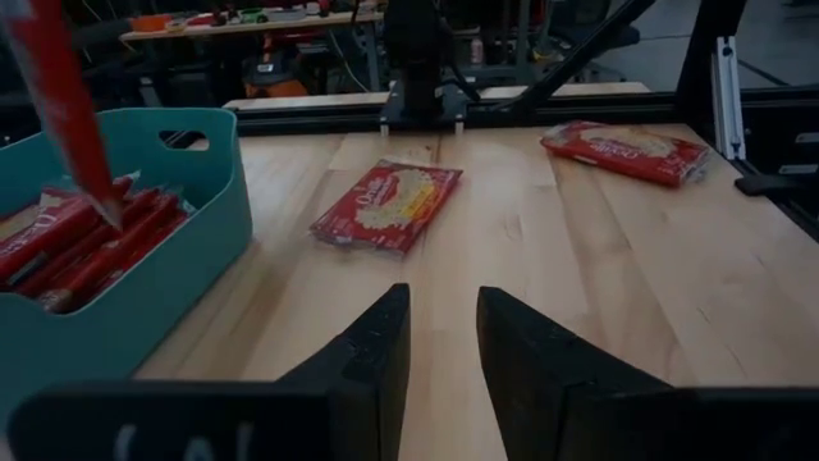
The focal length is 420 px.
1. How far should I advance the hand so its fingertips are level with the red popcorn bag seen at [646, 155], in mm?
364 millimeters
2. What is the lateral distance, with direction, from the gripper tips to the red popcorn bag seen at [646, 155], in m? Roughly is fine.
0.25 meters right
